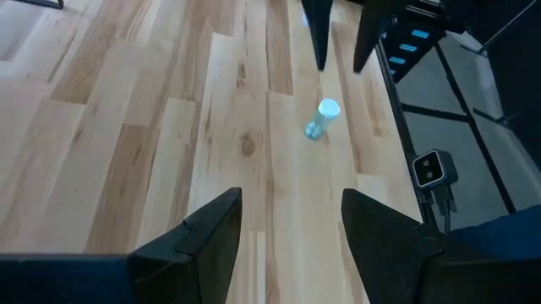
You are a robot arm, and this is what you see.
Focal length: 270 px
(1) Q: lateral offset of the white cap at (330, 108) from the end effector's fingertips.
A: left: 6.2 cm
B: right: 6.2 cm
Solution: B
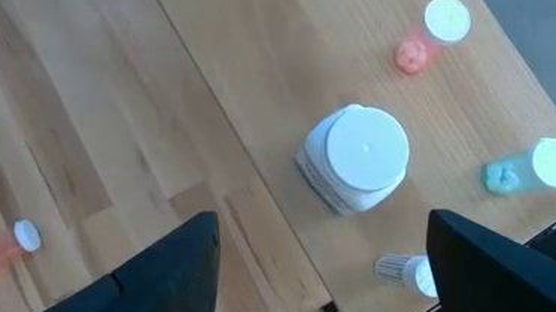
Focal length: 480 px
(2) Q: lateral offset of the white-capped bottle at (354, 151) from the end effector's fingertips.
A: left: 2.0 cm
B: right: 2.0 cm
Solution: B
